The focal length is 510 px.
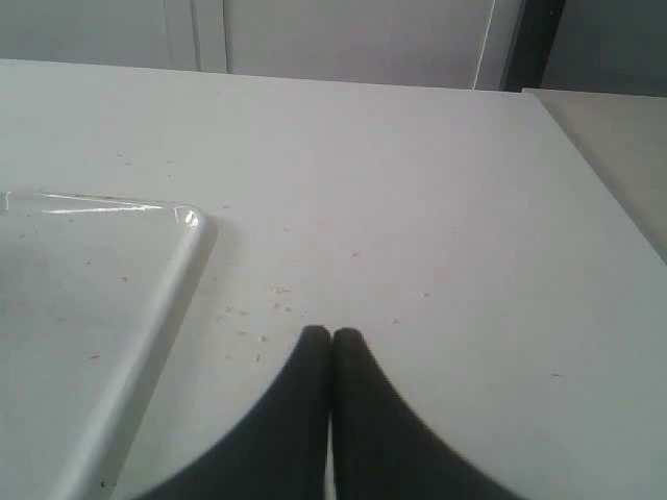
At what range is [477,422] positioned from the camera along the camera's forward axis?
272 millimetres

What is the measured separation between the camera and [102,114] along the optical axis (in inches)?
20.71

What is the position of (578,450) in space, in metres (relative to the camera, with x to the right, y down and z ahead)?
(0.124, 0.112, 0.260)

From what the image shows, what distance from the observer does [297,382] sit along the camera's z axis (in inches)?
3.51

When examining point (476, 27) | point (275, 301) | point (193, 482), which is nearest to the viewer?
point (193, 482)

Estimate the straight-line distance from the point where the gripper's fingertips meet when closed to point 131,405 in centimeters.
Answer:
19.6

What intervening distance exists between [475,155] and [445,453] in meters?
0.453

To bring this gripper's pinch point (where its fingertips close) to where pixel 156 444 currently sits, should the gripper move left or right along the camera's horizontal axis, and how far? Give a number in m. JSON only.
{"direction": "left", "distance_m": 0.087}

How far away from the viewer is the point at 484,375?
295mm

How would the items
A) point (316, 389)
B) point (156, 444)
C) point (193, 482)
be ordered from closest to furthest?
point (193, 482) < point (316, 389) < point (156, 444)

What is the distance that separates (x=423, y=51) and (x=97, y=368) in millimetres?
589

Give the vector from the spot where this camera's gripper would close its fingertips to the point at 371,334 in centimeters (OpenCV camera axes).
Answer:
(2.4, 3.4, 19.6)

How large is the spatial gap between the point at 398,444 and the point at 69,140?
1.616 feet

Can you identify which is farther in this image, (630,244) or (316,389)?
(630,244)

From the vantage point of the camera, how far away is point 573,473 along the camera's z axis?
9.87 inches

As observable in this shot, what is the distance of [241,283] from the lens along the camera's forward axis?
346 millimetres

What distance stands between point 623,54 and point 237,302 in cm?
64.0

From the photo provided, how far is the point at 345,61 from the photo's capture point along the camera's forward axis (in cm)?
72.9

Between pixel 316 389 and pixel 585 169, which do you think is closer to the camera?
pixel 316 389

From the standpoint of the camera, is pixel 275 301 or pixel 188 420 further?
pixel 275 301

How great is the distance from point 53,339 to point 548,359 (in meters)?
0.294

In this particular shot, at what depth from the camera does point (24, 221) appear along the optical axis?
1.263ft

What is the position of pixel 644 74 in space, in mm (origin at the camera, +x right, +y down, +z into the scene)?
(423, -208, 703)

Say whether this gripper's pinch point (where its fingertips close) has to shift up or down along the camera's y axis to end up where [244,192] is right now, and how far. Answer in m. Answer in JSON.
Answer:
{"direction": "up", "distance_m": 0.061}

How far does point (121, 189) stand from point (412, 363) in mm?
272

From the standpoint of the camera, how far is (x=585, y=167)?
485mm

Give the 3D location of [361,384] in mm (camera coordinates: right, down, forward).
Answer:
(5, 27, 88)
